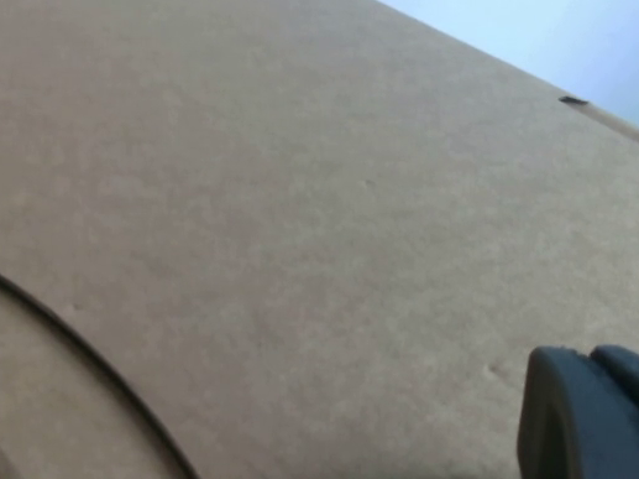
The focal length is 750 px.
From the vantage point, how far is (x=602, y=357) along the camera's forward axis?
0.365ft

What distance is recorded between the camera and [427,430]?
0.154 m

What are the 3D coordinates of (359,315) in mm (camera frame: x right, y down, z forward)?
(10, 18, 183)

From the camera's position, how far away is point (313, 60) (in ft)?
1.153

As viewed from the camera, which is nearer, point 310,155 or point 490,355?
point 490,355

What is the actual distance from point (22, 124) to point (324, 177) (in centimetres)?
10.0

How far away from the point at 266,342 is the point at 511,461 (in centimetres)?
5.6

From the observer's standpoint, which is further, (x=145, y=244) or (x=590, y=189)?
(x=590, y=189)

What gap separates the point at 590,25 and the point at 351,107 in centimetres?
54.2

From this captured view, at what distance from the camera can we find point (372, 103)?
320mm

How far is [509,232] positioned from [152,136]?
0.401ft

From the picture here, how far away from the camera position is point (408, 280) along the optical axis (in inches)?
7.94

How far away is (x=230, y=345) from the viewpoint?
0.164 metres

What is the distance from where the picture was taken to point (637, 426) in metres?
0.088

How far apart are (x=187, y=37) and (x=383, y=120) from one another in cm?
10.6

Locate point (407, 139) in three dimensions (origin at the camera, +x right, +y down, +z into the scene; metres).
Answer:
(0.034, -0.039, 0.294)

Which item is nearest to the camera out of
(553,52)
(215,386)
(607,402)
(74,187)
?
(607,402)

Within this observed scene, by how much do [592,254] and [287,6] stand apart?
0.243m

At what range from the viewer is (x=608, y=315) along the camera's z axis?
215 mm

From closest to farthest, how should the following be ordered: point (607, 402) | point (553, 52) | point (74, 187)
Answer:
point (607, 402) < point (74, 187) < point (553, 52)

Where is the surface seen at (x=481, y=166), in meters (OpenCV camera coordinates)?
(0.061, -0.028, 0.286)

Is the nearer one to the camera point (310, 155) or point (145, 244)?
point (145, 244)

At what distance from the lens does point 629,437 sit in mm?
86
